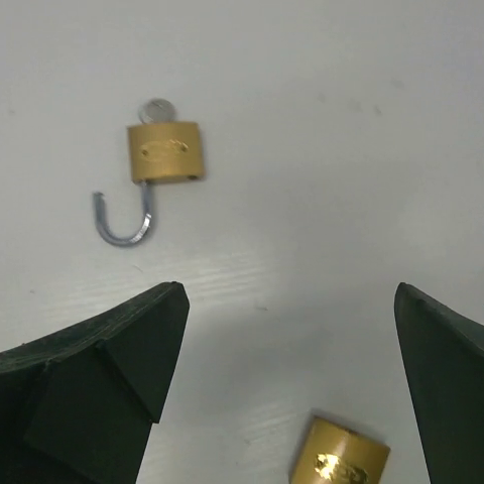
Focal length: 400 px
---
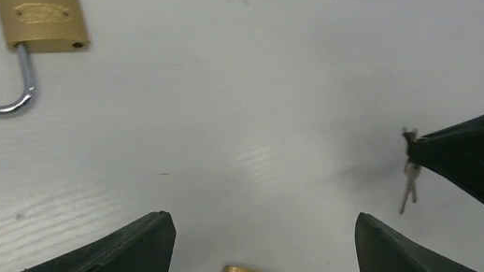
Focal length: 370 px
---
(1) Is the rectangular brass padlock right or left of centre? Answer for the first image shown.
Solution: right
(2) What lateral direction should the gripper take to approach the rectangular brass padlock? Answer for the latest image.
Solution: left
